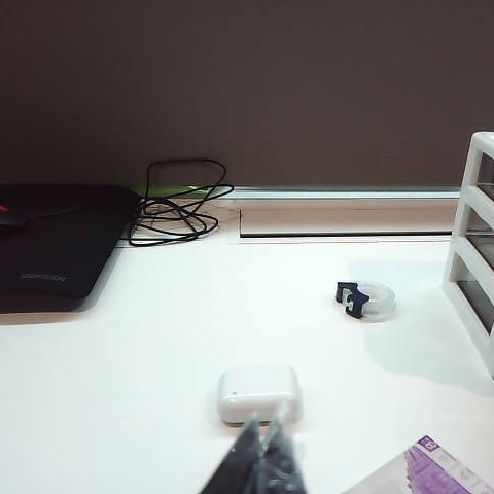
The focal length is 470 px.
Question: How far are the pincers' tips from the white rounded case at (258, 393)?
Answer: 0.217 meters.

